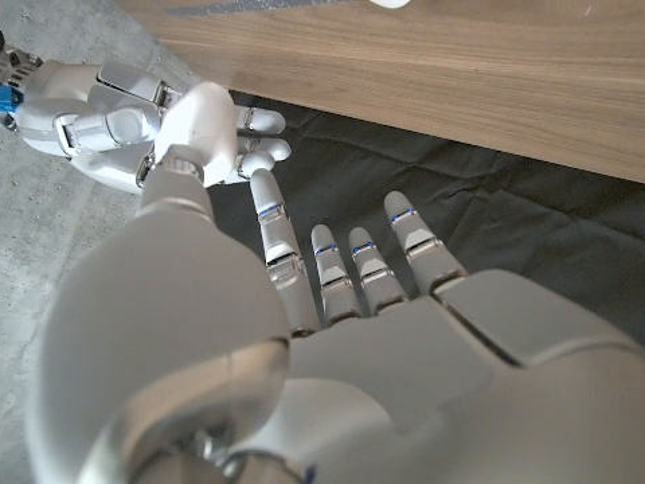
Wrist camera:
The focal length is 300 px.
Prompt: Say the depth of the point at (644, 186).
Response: ~391mm

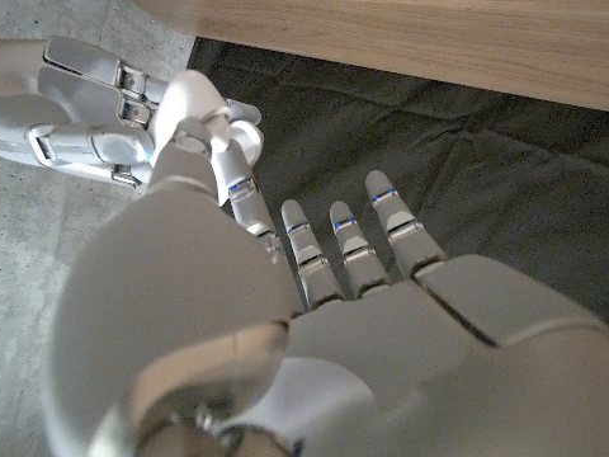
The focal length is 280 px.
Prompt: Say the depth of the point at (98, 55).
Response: ~212mm

